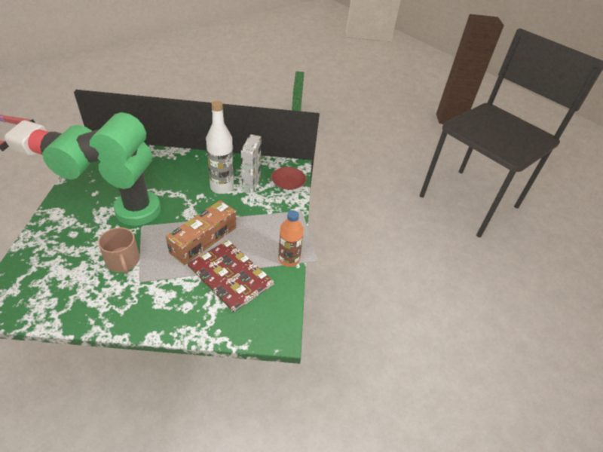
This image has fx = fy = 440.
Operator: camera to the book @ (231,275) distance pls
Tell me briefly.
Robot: It's roughly 1.17 metres from the lens.
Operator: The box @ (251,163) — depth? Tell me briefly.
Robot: About 1.34 metres from the camera.
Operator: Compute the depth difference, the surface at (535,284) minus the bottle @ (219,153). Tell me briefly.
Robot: Something like 0.79 metres.
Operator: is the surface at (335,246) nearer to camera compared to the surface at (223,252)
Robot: no
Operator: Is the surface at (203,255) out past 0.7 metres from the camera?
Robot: yes
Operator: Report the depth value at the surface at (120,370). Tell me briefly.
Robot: 1.63 metres or so.
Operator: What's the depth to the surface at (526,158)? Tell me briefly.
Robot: About 2.02 metres from the camera.
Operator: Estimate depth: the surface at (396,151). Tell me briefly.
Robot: I'd say 2.78 metres.
